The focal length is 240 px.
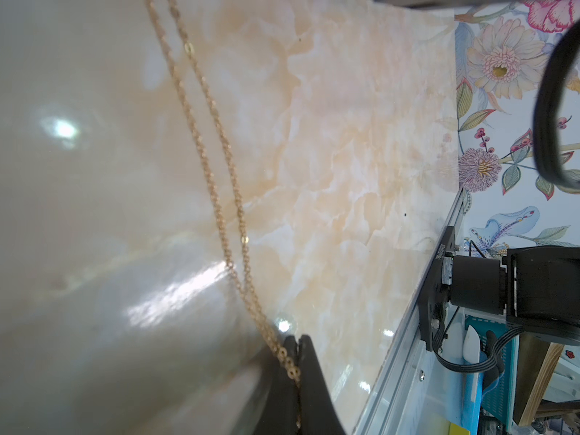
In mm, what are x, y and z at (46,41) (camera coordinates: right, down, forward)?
(-45, -30, 46)

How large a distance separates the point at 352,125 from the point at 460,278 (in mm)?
270

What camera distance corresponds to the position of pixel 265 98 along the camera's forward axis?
0.283 feet

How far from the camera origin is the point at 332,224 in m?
0.122

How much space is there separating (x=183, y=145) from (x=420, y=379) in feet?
1.008

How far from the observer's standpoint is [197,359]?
0.231 ft

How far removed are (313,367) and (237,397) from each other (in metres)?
0.027

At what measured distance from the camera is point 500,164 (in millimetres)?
492

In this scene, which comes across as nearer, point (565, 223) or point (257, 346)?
point (257, 346)

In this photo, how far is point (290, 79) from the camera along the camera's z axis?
96 mm

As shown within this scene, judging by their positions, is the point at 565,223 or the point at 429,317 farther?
the point at 565,223

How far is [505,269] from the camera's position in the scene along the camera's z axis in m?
0.280

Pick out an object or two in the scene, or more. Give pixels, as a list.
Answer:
- gold necklace (243,239)

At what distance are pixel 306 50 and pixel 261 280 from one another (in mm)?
91

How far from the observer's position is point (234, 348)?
0.080 meters

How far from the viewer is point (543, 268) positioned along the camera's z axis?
246mm

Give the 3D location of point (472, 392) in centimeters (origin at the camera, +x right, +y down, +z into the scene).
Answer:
(42.9, 38.2, 56.1)

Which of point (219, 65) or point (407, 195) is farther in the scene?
point (407, 195)
